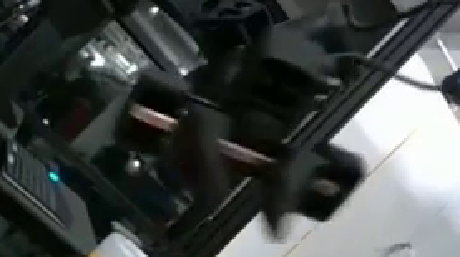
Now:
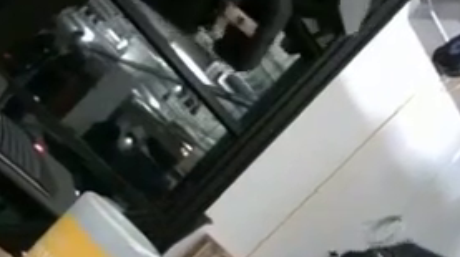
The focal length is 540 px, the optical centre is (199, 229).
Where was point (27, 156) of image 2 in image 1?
[44, 187]
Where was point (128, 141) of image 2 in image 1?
[136, 164]
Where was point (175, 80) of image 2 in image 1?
hidden
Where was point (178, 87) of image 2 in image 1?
hidden
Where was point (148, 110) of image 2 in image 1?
hidden
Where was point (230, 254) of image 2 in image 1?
out of view
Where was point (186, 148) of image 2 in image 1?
hidden
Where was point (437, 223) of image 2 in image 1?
[446, 249]
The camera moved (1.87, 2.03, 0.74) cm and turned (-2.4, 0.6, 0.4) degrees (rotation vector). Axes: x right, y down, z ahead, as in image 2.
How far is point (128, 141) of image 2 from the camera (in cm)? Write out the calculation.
Match in image 1: (136, 164)
Lens distortion: small
Corrected for the turn = (136, 164) rotated by (2.4, -0.6, -0.4) degrees = (129, 141)
Disparity in x = 129 - 128 = 1 px, too small to triangulate
Estimated depth ≈ 366.0 cm
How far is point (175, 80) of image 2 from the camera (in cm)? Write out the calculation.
Match in image 1: hidden, so can't triangulate
Estimated depth ≈ 360.7 cm
